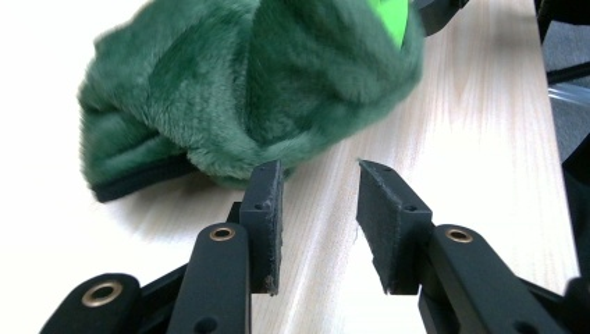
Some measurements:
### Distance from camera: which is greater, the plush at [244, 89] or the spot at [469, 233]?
The plush at [244, 89].

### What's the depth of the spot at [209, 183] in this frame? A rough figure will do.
About 17 cm.

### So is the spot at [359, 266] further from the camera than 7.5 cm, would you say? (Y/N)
Y.

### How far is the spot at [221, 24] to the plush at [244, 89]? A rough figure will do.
About 3 cm.

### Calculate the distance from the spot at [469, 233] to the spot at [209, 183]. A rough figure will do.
About 14 cm.

